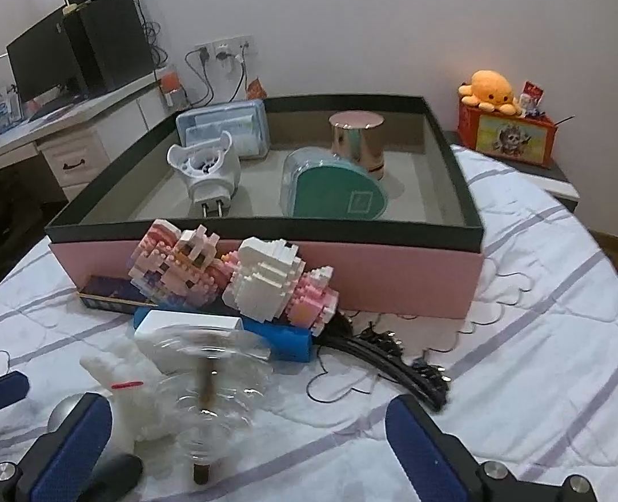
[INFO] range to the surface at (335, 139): 28.6 centimeters
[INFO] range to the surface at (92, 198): 25.3 centimeters
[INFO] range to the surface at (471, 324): 18.1 centimeters
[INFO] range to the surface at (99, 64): 94.8 centimeters
